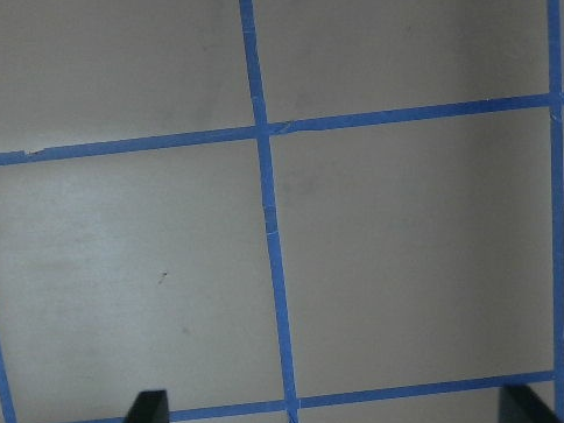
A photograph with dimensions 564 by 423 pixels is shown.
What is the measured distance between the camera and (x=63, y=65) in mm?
424

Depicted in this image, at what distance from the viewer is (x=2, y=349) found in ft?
1.517

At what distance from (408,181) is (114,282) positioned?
0.258 metres

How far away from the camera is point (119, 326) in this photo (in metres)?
0.461

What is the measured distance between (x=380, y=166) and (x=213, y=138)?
137 mm

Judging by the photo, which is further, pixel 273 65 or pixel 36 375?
pixel 36 375

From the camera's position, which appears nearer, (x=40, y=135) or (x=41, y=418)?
(x=40, y=135)

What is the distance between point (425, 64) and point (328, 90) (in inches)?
3.17

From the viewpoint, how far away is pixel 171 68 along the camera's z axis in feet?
1.397

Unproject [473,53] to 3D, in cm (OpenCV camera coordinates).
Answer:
(15.3, -12.6, 42.7)

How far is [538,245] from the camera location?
45.5 centimetres

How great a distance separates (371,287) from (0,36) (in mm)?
357

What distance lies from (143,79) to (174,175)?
7.9 cm

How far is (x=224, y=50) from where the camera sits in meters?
0.424

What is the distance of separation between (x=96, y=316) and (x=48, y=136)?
0.153 metres

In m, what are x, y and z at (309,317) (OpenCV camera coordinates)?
(0.023, 0.090, 0.462)

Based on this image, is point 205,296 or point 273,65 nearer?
point 273,65

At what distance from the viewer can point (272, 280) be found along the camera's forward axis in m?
0.456

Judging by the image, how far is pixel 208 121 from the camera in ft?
1.421

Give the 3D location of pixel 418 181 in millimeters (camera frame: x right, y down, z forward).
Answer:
(113, -25, 444)

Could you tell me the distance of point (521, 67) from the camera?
1.409 feet
